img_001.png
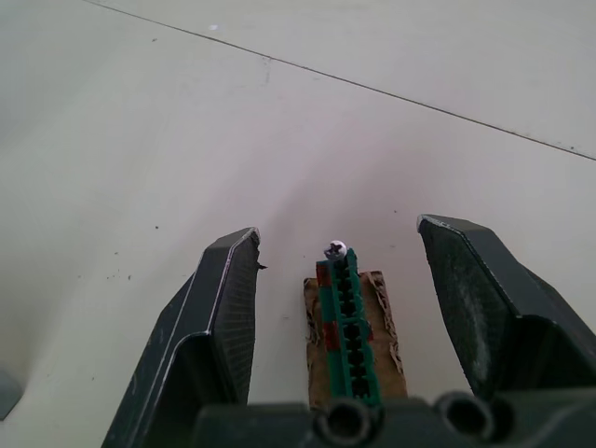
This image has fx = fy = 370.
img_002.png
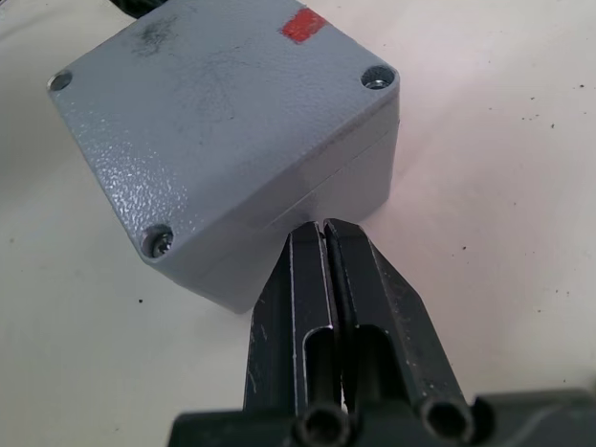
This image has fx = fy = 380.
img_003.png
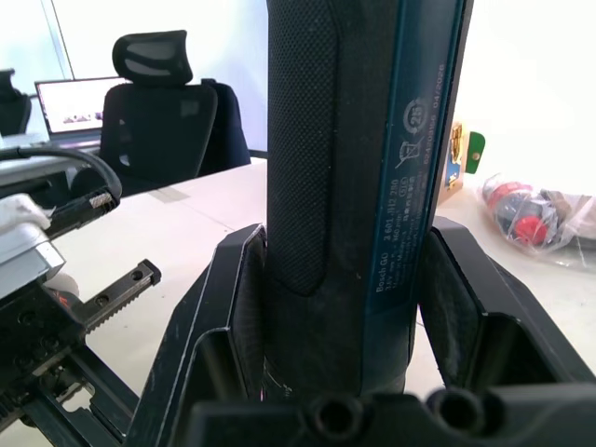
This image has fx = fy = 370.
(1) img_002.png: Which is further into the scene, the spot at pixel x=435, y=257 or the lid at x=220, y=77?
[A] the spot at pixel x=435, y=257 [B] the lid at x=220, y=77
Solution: [A]
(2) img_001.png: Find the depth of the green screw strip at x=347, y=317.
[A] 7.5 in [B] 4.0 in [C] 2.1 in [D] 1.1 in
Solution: [B]
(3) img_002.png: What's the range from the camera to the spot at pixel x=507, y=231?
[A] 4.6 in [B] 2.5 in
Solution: [A]
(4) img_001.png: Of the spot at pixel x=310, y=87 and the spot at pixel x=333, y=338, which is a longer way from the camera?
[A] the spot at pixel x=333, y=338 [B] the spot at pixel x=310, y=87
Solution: [B]
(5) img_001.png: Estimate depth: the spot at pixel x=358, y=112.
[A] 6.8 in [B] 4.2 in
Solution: [A]
